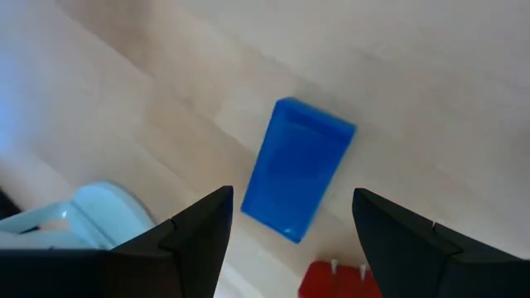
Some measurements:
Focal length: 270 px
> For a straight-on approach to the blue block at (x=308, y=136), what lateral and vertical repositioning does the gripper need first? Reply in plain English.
Go 0.7 cm to the right and 2.3 cm up.
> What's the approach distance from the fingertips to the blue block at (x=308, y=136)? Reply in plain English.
Close to 1.1 cm.
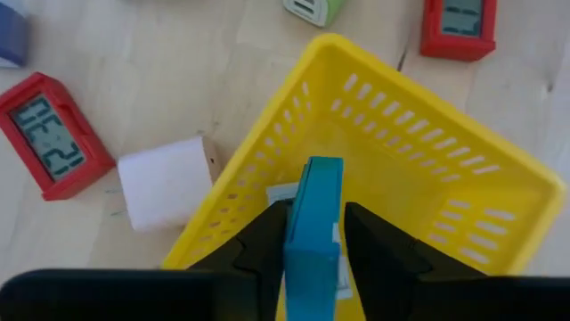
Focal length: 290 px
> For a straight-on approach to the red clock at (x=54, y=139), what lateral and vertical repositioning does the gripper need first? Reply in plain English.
Go 13.6 cm to the left and 1.5 cm up.
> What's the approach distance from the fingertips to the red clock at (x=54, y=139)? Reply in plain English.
Close to 5.2 cm.
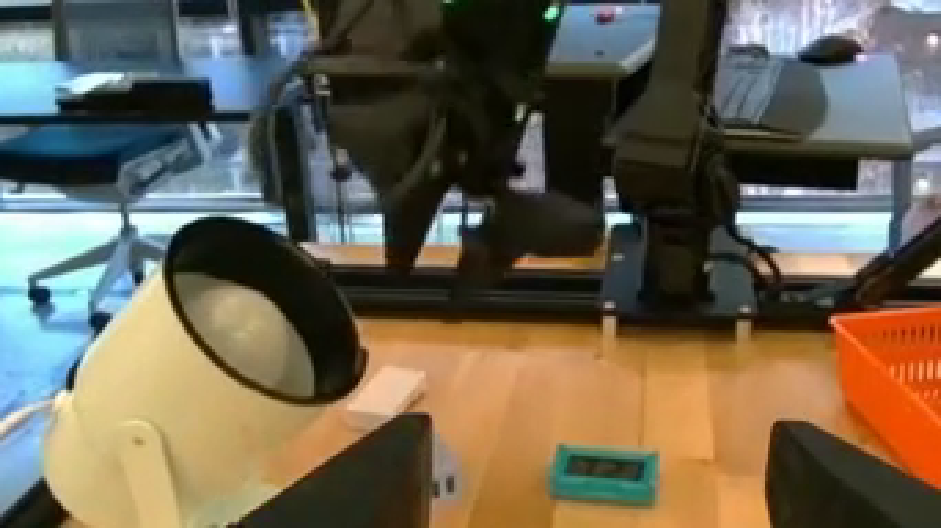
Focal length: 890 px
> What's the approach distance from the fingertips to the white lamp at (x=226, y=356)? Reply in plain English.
Close to 28.6 cm.
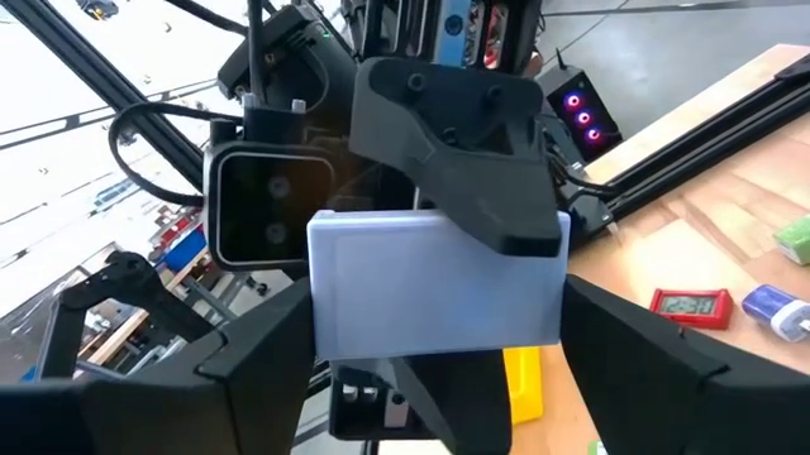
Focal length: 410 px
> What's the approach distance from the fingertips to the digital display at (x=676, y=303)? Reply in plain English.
Close to 24.9 cm.
